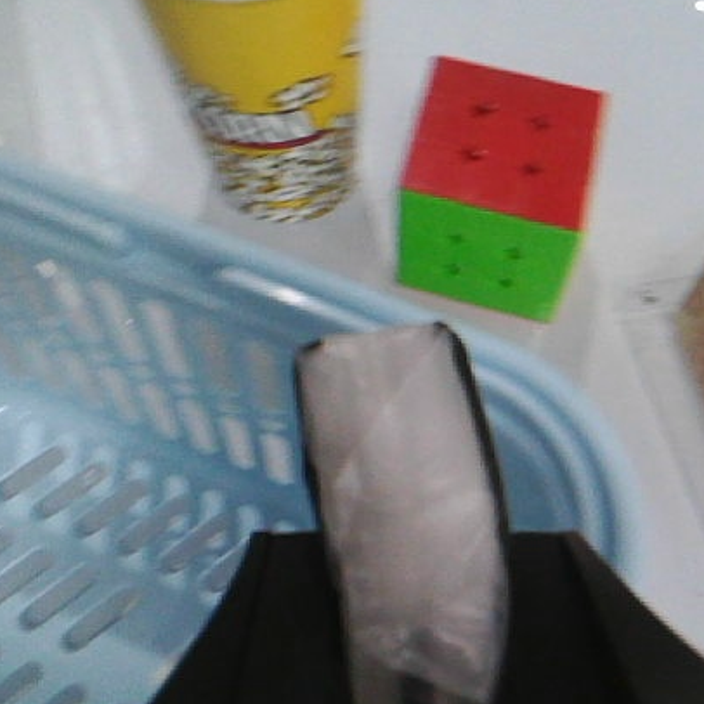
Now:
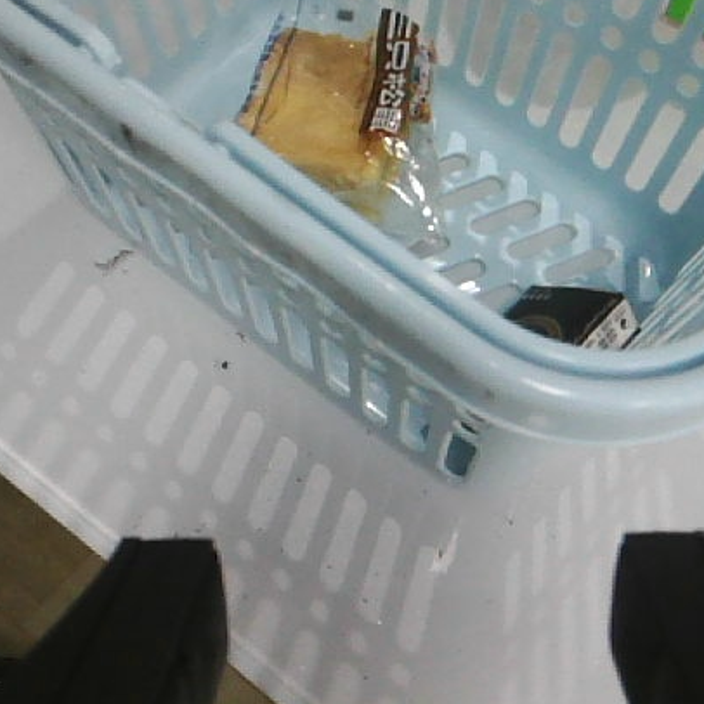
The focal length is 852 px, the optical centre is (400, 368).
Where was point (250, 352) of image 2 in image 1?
out of view
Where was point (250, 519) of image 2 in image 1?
out of view
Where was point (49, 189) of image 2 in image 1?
out of view
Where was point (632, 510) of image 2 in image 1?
out of view
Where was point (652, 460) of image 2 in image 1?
out of view
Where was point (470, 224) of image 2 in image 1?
hidden
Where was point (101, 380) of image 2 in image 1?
out of view
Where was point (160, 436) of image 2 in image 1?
out of view
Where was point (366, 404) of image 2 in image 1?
out of view
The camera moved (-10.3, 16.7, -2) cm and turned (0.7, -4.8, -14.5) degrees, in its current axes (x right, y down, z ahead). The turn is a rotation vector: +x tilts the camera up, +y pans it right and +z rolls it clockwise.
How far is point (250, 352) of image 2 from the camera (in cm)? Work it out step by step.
Same point in image 1: out of view, so can't triangulate
Estimated depth ≈ 38.5 cm
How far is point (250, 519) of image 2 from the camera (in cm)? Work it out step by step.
Same point in image 1: out of view, so can't triangulate
Estimated depth ≈ 35.4 cm
